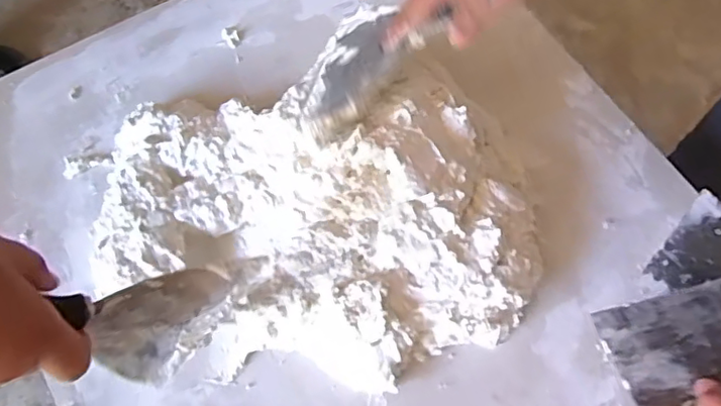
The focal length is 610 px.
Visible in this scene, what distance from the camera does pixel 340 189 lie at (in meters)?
0.503

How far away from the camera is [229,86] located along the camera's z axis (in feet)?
2.025

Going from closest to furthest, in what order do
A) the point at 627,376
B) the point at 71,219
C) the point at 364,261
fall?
the point at 627,376 → the point at 364,261 → the point at 71,219

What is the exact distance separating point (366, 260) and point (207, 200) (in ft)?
0.500

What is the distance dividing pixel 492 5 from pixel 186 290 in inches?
10.63

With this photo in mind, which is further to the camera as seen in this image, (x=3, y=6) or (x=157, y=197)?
(x=3, y=6)

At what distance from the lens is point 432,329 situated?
50.4cm

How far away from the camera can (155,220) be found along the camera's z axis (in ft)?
1.716

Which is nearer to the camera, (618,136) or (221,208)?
(221,208)

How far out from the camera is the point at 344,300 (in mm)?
475

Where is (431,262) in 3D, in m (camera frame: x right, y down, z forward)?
(0.057, 0.047, 0.488)

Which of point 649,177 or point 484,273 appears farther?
point 649,177

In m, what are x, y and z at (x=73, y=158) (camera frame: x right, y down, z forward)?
(-0.278, -0.043, 0.572)

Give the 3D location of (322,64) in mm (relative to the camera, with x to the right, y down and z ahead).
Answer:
(-34, -124, 539)

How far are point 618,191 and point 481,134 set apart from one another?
0.141 m

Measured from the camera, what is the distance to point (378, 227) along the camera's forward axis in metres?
0.498

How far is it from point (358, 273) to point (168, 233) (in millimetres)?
170

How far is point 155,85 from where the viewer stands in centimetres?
61.3

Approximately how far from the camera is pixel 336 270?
492 mm

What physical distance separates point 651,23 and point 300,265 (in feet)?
2.742

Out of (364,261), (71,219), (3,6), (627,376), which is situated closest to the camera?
(627,376)

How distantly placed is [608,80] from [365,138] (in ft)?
2.173

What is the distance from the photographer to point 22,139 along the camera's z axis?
1.889ft
